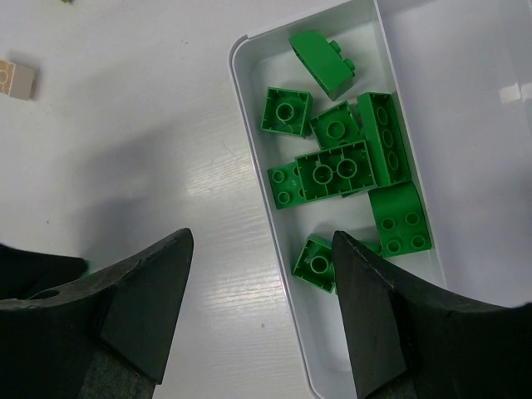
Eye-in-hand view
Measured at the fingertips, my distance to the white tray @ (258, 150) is 10 cm.
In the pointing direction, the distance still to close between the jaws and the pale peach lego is 20 cm.
